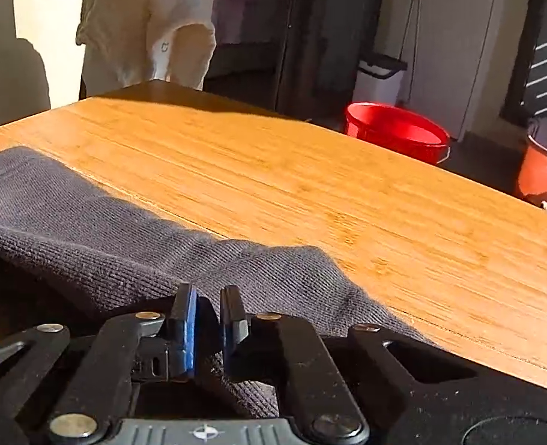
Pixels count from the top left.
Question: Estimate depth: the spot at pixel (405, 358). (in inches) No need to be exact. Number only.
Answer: 3

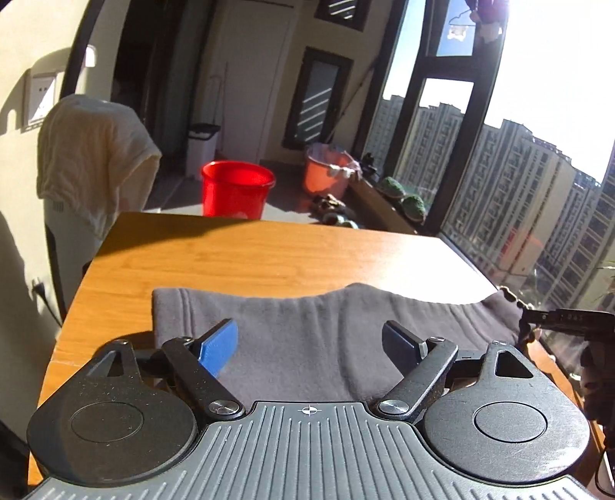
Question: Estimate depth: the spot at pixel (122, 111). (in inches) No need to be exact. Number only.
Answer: 12

